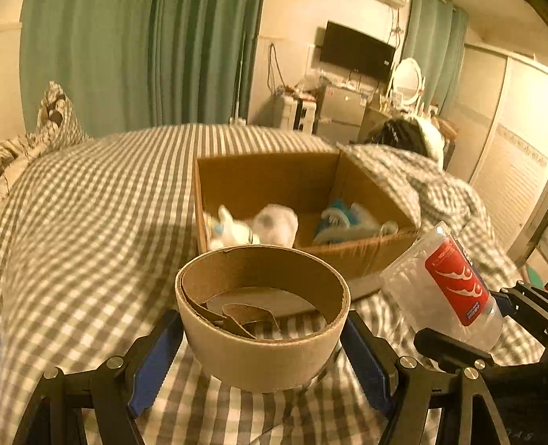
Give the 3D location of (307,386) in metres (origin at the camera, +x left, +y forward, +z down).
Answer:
(-0.032, 0.179, 0.143)

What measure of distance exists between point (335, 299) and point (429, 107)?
9.795ft

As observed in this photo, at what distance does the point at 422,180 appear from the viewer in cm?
56.7

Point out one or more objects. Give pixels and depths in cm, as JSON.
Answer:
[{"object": "open brown cardboard box", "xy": [270, 175], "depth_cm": 34.4}, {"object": "grey-and-white checked duvet", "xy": [83, 215], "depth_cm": 27.5}]

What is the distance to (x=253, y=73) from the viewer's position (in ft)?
6.248

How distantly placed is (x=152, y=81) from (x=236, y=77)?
0.766m

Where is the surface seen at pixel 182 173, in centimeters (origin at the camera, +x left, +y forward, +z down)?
(17.6, 44.8, -9.9)

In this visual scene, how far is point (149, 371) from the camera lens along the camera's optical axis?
64 millimetres

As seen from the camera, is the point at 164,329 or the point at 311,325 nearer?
the point at 164,329

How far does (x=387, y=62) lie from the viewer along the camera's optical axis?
185.0cm

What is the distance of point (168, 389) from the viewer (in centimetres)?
13.4

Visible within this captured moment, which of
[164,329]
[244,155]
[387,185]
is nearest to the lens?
[164,329]

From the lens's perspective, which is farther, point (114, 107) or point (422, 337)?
point (114, 107)

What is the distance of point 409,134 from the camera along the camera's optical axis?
1.222m

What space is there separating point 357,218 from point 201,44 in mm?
2231

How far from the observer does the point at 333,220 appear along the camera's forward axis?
27.9cm

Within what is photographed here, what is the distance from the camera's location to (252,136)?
621 mm

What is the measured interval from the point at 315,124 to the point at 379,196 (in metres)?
1.791
